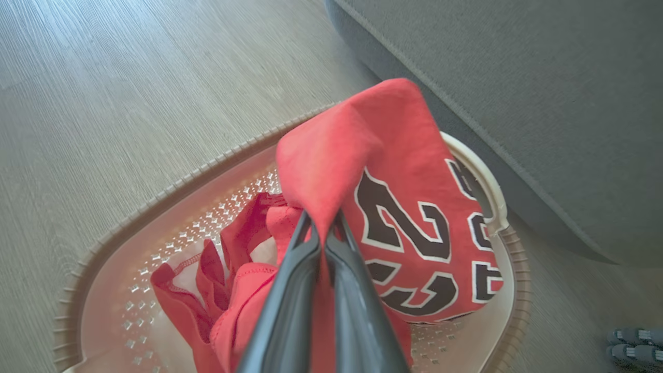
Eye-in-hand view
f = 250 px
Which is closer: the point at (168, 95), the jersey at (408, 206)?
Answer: The jersey at (408, 206)
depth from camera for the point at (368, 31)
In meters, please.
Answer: 0.328 m
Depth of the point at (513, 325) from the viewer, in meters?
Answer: 0.182 m
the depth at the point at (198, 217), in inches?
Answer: 8.1 in
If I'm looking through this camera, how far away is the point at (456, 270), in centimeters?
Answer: 15.4 cm
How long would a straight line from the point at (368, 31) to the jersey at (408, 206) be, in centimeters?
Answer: 27.5 cm
